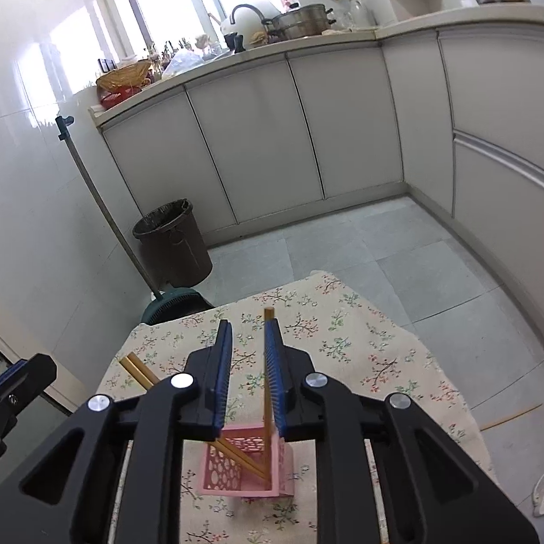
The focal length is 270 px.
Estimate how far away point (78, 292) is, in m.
0.679
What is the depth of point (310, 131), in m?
0.973
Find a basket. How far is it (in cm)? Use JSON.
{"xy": [128, 76], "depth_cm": 88.5}
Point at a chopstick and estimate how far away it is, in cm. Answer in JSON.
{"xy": [131, 363], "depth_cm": 22.1}
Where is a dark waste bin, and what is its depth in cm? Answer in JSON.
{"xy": [168, 232], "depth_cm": 93.0}
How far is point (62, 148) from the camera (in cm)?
69.4
